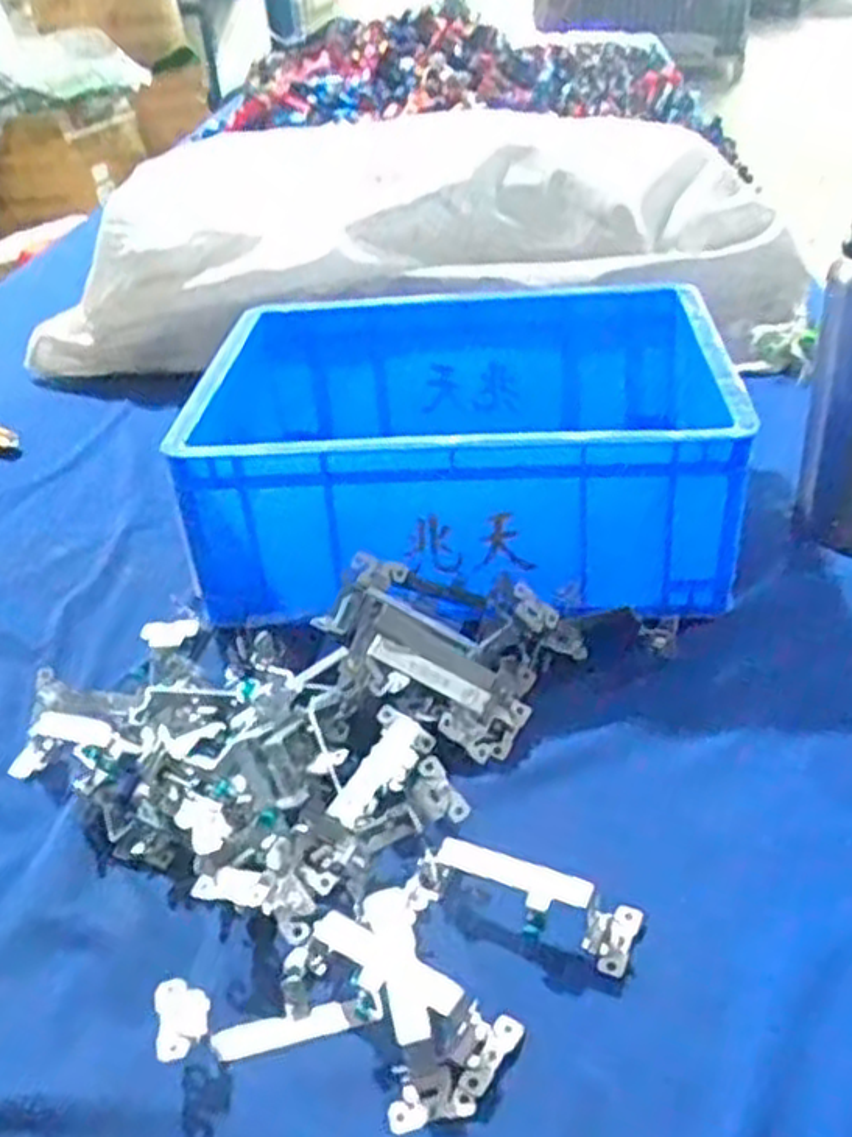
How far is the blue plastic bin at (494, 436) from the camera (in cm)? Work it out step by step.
Edge pixels: (159, 451), (753, 443)
Actual size ~ 40.9 cm
Size in pixels = sqrt((753 - 159)**2 + (451 - 443)**2) = 594 px
Focal length ~ 1040 px
Depth = focal length * actual size / size in pixels = 1040 * 40.9 / 594 = 71.6 cm
